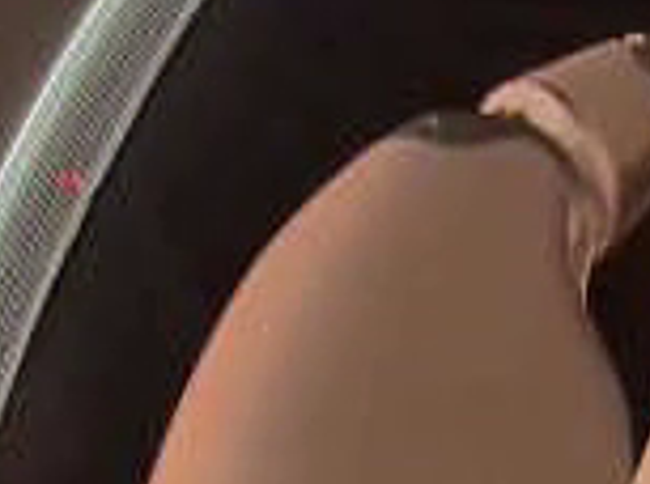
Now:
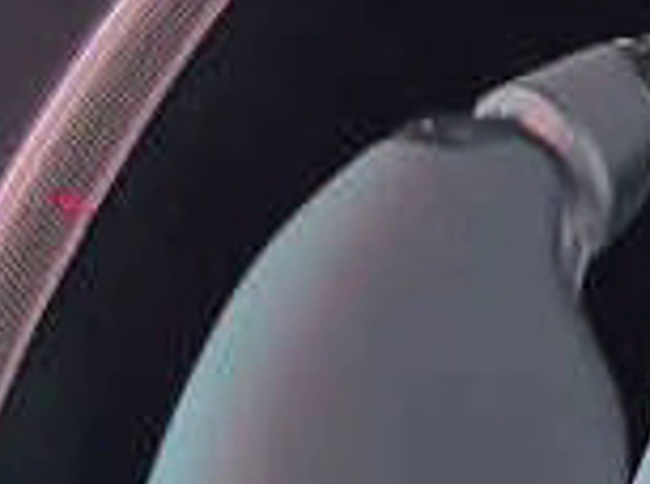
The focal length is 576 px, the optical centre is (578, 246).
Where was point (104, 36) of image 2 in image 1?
[99, 12]
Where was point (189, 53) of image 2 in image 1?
[185, 23]
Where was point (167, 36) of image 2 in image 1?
[163, 7]
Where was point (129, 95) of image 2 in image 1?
[127, 70]
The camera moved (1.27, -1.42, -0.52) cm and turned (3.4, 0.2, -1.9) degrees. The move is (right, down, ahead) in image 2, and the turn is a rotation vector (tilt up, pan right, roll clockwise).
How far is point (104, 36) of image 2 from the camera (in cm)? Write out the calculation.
Same point in image 1: (99, 12)
Lens distortion: too large to triangulate
Estimated depth ≈ 104.4 cm
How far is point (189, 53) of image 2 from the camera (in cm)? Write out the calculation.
Same point in image 1: (185, 23)
Lens distortion: too large to triangulate
Estimated depth ≈ 119.2 cm
